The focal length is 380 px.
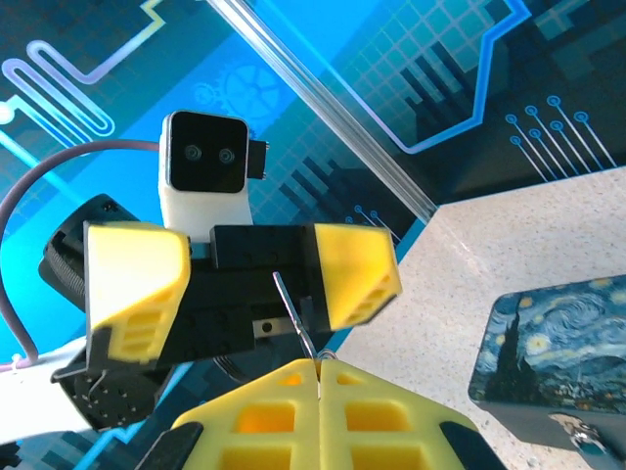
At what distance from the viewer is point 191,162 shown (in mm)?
203

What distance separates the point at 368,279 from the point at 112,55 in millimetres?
791

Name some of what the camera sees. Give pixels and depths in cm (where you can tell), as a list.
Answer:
- key [293, 311]
- tin box [548, 343]: 33.6 cm

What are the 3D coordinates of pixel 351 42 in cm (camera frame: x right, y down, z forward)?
(7.0, -36.9, 71.7)

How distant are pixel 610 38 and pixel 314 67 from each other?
54.3 centimetres

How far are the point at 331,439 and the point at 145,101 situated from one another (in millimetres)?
829

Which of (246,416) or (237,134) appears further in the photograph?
(237,134)

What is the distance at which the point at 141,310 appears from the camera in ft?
0.399

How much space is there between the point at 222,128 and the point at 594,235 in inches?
19.50

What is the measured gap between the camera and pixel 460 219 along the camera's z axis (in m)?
0.777

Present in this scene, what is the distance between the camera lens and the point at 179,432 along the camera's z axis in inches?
2.41

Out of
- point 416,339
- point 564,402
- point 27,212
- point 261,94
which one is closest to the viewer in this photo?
point 564,402

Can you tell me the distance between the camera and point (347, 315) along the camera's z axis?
0.609 feet

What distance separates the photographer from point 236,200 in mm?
218

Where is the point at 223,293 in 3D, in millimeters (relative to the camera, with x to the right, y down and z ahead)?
(-47, 28, 199)

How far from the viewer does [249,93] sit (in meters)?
0.833

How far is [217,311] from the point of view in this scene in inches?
7.57
